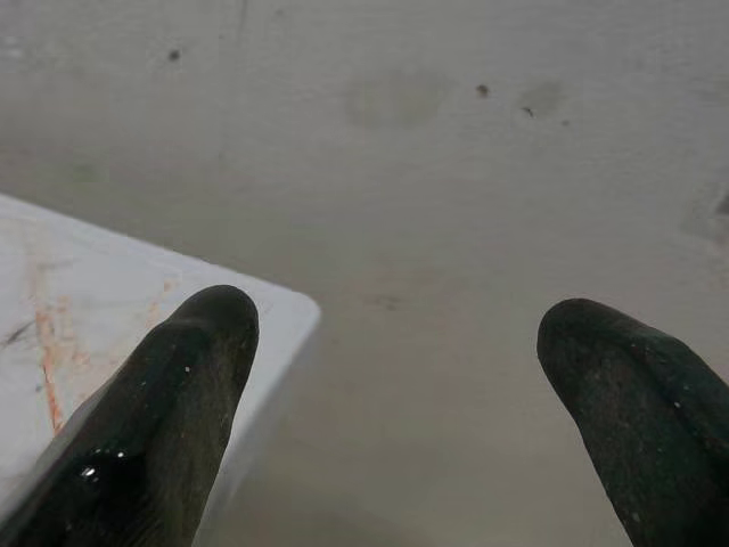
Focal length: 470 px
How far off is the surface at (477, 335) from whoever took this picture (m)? 0.394
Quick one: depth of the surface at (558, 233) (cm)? 34.5
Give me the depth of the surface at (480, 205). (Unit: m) 0.348
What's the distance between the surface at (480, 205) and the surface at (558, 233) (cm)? 6.2
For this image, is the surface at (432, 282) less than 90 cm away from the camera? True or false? True.
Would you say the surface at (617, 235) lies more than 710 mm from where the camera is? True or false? False.
